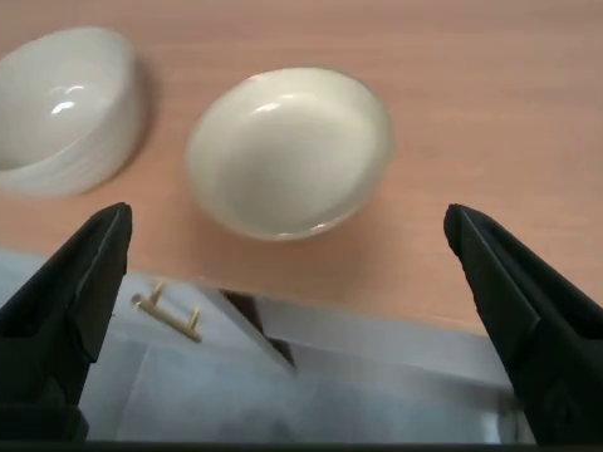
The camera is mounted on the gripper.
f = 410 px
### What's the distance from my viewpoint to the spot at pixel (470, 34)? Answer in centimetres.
32.7 centimetres

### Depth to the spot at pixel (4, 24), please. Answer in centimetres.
47.3 centimetres

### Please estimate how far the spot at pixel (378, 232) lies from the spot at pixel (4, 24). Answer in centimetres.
53.2 centimetres

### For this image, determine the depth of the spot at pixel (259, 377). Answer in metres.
0.996 metres

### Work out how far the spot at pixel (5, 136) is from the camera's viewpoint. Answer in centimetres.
31.9 centimetres

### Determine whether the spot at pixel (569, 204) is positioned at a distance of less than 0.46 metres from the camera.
yep

